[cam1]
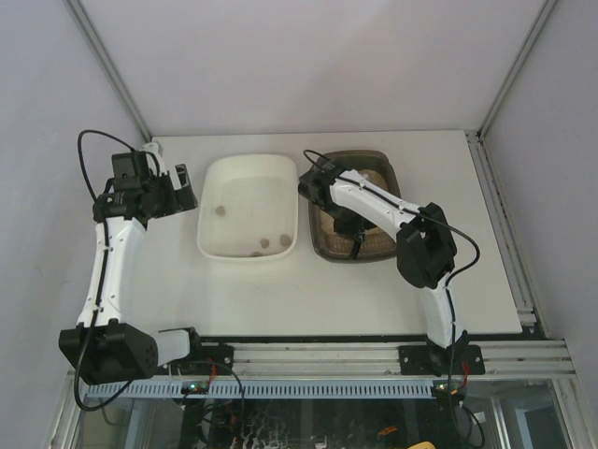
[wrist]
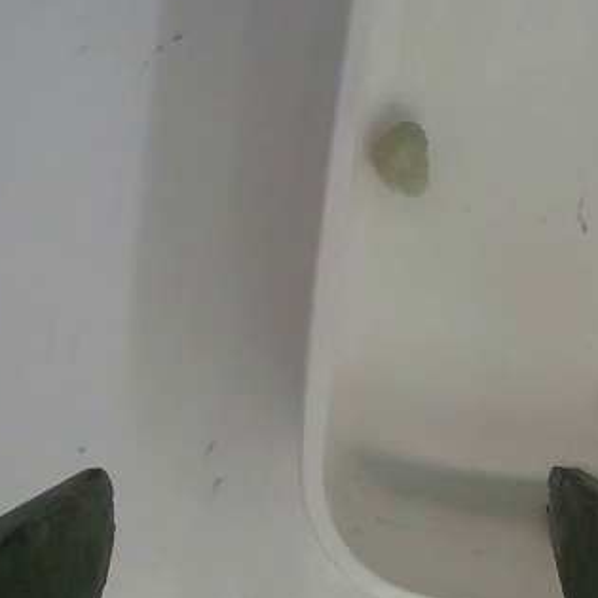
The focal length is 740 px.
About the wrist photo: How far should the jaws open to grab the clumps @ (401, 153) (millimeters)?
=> 25 millimetres
